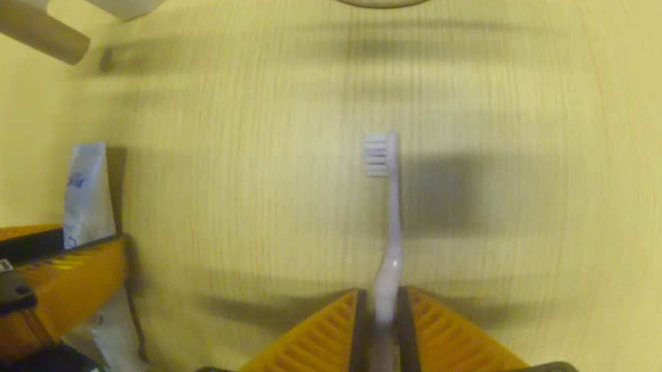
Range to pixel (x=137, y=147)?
150 mm.
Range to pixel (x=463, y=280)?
126 mm.
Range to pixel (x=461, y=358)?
87 mm.
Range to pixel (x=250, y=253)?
141 mm.
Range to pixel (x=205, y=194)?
144 mm.
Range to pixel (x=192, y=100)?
145 mm.
